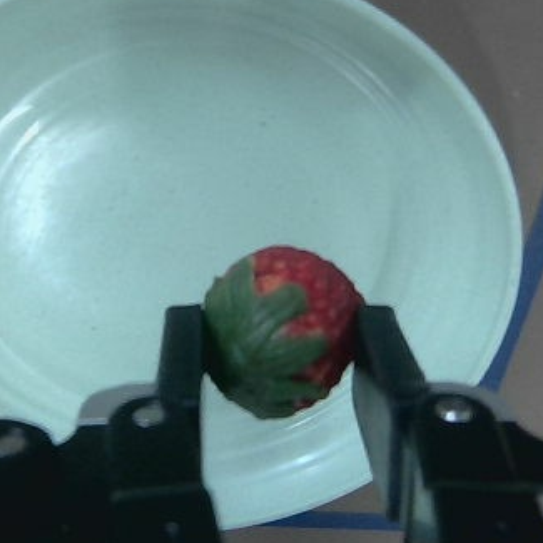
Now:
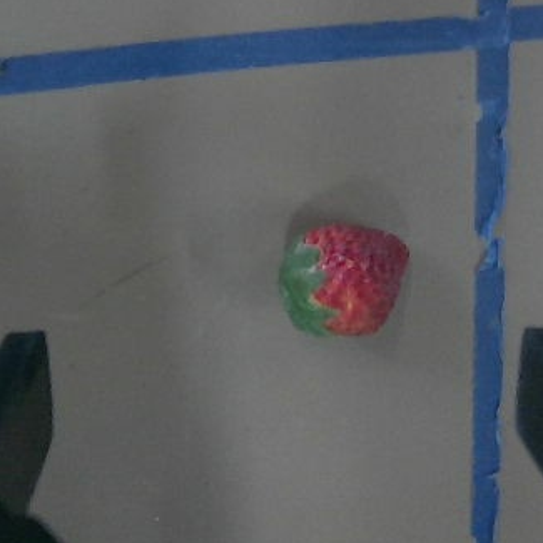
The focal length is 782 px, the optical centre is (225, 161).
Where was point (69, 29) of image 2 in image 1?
out of view
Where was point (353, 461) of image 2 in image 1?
out of view
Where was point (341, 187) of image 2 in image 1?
out of view
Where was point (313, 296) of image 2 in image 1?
out of view
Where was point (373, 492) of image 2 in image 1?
out of view
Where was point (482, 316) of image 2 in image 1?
out of view
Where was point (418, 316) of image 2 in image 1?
out of view
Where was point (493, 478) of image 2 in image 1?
out of view
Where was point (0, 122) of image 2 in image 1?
out of view
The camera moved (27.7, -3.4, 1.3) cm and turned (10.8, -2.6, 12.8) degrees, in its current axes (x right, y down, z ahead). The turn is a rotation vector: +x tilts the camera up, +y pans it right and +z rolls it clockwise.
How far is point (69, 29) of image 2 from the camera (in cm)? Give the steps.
Match in image 1: out of view, so can't triangulate
Depth by eye ≈ 21.2 cm
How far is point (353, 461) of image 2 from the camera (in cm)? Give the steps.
Match in image 1: out of view, so can't triangulate
Depth by eye ≈ 25.9 cm
